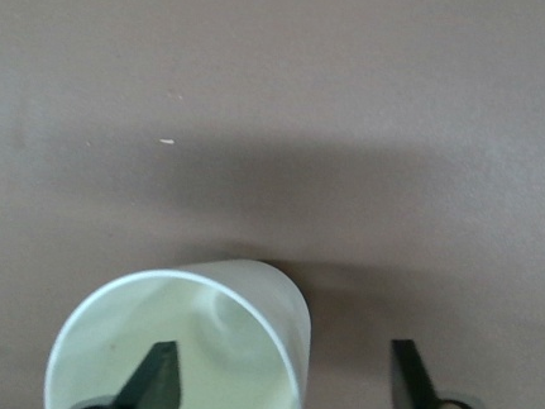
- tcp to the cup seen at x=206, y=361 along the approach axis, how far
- 42 mm
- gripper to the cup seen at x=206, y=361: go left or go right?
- Left
